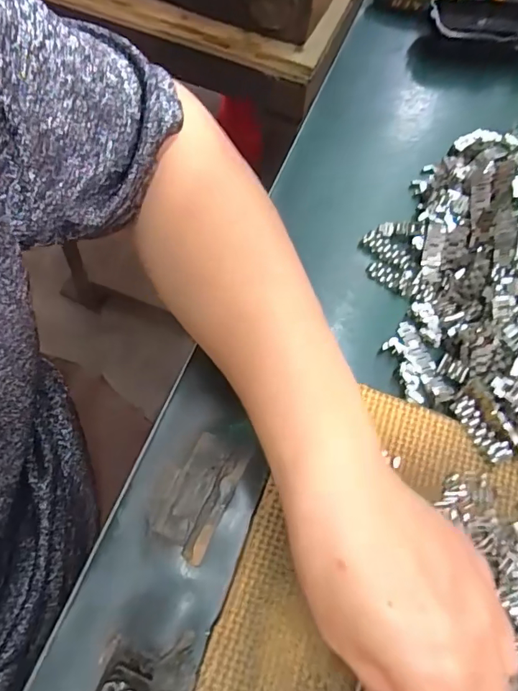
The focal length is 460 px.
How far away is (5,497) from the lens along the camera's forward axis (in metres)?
0.23

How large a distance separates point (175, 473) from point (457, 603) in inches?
6.20

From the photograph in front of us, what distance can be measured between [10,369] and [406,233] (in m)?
0.28

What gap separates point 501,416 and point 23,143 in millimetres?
285

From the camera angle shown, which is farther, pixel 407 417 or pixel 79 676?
pixel 407 417

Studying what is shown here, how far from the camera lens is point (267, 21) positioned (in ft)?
1.34

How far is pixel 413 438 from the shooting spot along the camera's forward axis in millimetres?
285

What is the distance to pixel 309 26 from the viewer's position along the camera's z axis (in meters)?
0.41

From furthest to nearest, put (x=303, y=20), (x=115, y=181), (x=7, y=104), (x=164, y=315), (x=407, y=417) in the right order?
(x=164, y=315), (x=303, y=20), (x=407, y=417), (x=115, y=181), (x=7, y=104)

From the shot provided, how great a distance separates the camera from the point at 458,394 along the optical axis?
0.29m

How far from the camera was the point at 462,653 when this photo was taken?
0.17 m

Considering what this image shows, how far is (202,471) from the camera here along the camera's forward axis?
0.27 m

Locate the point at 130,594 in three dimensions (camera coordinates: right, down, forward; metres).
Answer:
(-0.070, 0.135, 0.247)

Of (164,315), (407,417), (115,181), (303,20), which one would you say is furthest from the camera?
(164,315)

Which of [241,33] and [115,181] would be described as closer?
[115,181]

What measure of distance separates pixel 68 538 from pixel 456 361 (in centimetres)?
30.2

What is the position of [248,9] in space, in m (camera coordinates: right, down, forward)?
(-0.010, -0.309, 0.418)

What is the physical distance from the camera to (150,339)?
1.07 m

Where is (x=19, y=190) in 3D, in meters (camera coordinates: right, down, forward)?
(-0.101, -0.065, 0.186)

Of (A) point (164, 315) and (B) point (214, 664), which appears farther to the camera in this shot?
(A) point (164, 315)

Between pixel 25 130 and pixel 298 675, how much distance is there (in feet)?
0.92

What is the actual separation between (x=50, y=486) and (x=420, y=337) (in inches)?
10.66

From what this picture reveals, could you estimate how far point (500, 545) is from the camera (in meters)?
0.26
